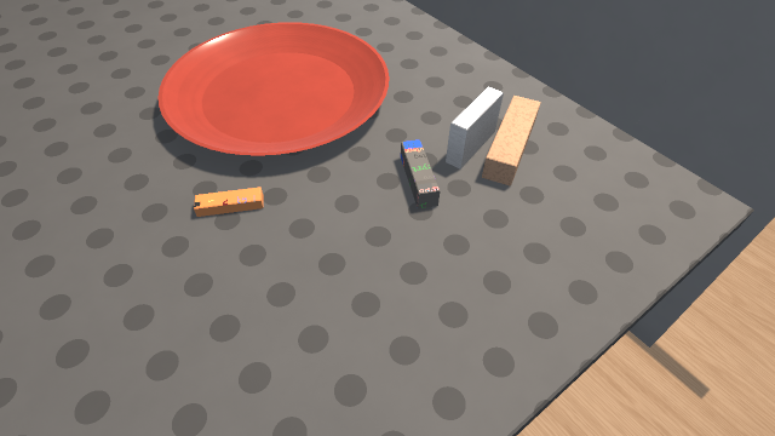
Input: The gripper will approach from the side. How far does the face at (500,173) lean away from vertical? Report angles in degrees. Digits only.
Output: 0
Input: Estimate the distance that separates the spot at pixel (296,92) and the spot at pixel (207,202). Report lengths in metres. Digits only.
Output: 0.19
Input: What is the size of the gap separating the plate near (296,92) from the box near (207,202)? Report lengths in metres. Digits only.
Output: 0.03
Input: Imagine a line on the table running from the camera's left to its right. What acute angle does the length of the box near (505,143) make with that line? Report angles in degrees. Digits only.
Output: 67
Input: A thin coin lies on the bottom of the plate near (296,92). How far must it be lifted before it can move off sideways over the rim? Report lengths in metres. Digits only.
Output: 0.02
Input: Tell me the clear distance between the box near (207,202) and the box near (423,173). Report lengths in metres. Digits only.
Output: 0.14
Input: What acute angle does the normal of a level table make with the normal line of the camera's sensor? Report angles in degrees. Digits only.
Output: 40
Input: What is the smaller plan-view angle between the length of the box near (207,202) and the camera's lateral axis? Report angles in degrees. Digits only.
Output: 10
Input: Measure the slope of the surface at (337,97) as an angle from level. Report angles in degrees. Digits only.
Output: 0
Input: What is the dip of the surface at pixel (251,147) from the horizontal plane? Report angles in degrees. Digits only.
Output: 26
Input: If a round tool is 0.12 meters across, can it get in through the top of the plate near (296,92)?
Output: yes
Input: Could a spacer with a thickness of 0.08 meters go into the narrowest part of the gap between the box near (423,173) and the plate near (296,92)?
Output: no
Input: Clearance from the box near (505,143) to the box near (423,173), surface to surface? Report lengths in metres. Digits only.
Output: 0.05
